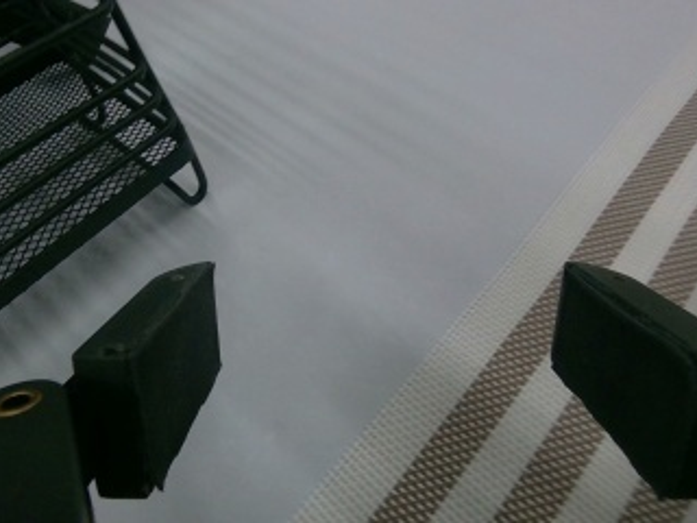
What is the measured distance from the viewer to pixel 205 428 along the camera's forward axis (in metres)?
0.130

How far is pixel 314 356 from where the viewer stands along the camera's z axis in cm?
13.8

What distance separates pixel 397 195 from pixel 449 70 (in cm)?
6.8

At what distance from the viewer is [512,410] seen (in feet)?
0.418

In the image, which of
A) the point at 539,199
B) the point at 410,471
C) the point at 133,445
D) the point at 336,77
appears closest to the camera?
the point at 133,445

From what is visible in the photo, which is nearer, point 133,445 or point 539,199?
point 133,445

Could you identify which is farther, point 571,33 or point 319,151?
point 571,33

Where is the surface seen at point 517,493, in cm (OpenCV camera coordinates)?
(4.2, 5.8, 11.7)

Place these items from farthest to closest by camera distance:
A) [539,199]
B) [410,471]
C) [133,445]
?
[539,199] → [410,471] → [133,445]

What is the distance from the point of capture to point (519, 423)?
0.126 meters

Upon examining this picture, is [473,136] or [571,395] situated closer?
[571,395]

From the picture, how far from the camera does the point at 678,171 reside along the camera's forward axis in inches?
6.46

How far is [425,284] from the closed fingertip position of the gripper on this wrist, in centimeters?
3.8

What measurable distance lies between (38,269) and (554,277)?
0.148 metres

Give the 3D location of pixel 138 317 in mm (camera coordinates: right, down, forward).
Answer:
(-33, 9, 74)

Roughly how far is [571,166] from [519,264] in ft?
0.153

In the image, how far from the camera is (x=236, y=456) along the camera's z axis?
0.126 metres

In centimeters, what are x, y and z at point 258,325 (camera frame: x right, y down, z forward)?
(-2.7, 1.9, 14.4)

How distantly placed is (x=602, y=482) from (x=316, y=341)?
8.3 centimetres

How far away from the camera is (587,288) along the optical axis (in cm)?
8.5

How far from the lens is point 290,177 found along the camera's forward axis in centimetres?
17.2

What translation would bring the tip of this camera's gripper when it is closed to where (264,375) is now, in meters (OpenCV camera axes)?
(-0.033, 0.026, 0.024)

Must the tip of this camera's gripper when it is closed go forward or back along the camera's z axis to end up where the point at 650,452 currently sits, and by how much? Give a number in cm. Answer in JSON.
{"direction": "back", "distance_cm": 4.1}

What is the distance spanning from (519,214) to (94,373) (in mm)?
135

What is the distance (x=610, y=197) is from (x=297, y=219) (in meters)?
0.107

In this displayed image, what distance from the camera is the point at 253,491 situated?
0.121 metres

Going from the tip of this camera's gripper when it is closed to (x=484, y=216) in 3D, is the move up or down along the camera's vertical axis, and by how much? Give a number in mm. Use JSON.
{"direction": "up", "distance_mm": 21}
